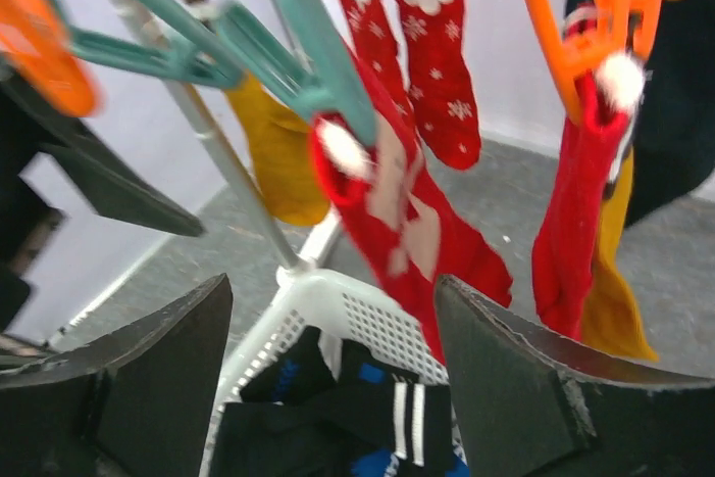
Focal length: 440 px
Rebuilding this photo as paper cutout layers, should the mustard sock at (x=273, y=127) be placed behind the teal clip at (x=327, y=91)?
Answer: yes
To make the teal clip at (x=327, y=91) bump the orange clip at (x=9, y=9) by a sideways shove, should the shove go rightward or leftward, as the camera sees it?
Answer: leftward
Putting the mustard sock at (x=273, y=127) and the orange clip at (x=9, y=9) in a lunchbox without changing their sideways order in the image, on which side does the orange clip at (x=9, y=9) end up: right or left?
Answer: left
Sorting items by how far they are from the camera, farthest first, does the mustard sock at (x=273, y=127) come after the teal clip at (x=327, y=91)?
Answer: no
